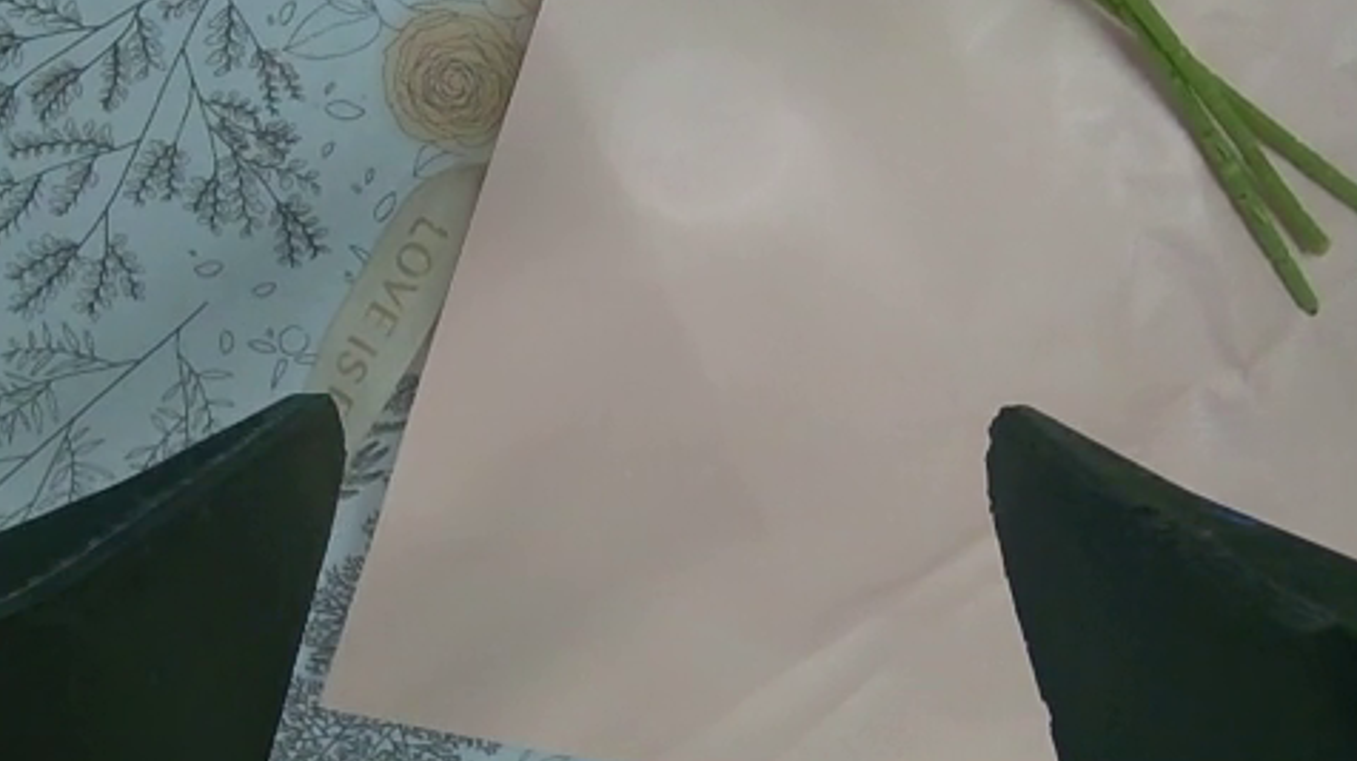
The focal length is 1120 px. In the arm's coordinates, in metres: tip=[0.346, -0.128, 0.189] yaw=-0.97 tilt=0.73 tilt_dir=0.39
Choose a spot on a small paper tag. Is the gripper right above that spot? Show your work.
Small paper tag: at (386, 320)
Where the gripper would land: (561, 252)
Error right in the image ≈ -0.048 m
Error up in the image ≈ -0.018 m
Image right, in the arm's axes = (cos(yaw), sin(yaw)) = (cos(-0.97), sin(-0.97)) = (0.565, -0.825)
Image up, in the arm's axes = (-sin(yaw), cos(yaw)) = (0.825, 0.565)
Move = error right × image right + error up × image up = -0.048 × (0.565, -0.825) + (-0.018) × (0.825, 0.565) = (-0.042, 0.029) m
Target = tip + move = (0.346, -0.128) + (-0.042, 0.029) = (0.304, -0.099) m
Length of the move = √((-0.042)² + 0.029²) = 0.051 m
Lined up (within 0.02 m)? 0.051 ≥ 0.02, so no
